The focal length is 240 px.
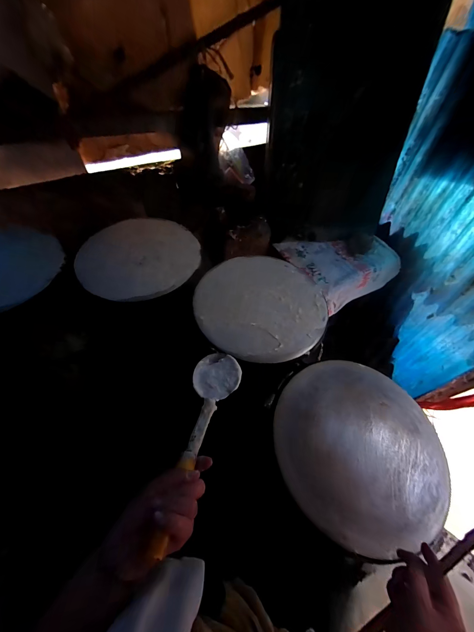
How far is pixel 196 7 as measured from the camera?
2.198ft

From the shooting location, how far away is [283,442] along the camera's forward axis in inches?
20.80

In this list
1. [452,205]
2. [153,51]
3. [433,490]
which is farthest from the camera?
[452,205]

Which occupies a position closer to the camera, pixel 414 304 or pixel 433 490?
pixel 433 490

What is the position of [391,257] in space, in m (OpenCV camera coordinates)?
(0.650, -0.247, 1.030)

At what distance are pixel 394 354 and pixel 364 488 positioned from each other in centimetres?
92.8

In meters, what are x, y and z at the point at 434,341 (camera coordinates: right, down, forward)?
(0.833, 0.106, 1.031)

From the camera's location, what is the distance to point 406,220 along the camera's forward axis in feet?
3.309

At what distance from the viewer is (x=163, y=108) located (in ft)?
2.722

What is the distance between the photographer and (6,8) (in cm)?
59.3

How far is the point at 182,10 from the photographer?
2.186ft

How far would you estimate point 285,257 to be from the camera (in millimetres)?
1026

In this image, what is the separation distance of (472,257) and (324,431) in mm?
774

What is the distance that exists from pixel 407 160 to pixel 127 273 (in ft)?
3.609

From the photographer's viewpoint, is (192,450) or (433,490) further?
(433,490)

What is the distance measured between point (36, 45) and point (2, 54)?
0.168 m

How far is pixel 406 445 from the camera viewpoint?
0.546 meters

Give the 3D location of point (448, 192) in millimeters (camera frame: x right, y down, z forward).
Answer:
(729, -424, 843)

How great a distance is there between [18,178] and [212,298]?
0.871 metres

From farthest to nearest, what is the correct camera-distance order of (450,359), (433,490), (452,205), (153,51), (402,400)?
(450,359) > (452,205) > (153,51) > (402,400) > (433,490)

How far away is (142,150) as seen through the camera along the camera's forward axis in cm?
92.7

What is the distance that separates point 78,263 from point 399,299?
1279 millimetres

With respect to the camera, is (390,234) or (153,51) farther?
(390,234)
